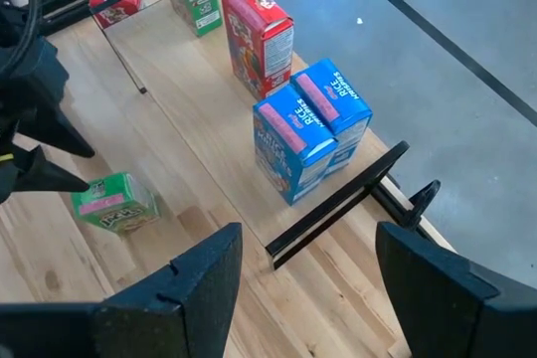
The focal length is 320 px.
Straight-line range from the fingertips to the blue cereal box at 294,142: 16.2 cm.
